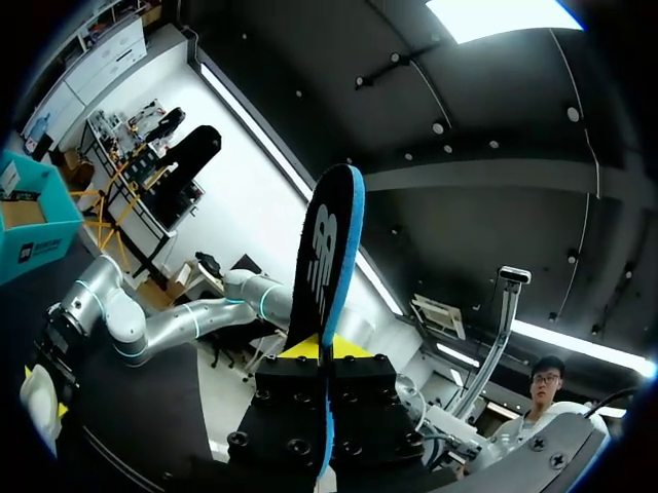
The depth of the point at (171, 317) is 0.4 m.
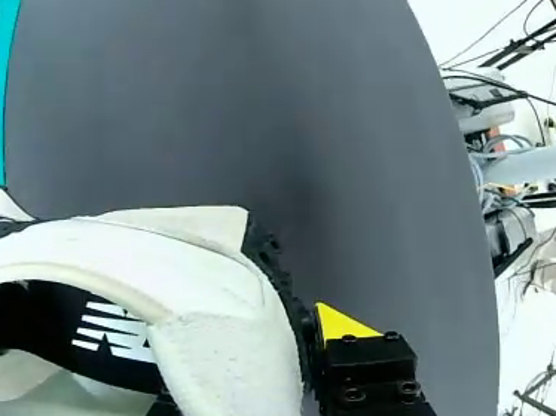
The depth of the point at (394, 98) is 0.4 m.
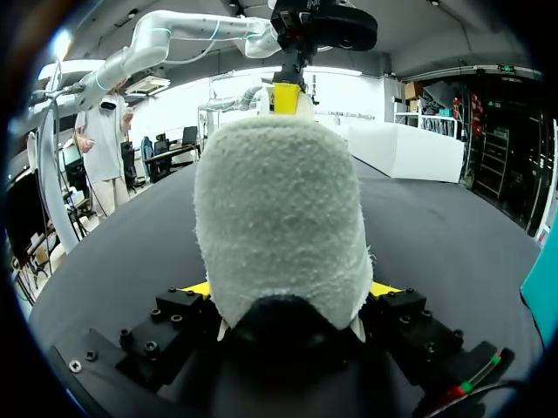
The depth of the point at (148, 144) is 2.0 m.
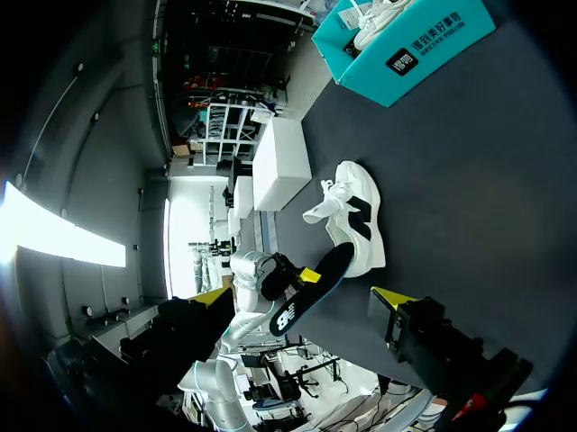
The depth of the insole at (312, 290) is 0.4 m.
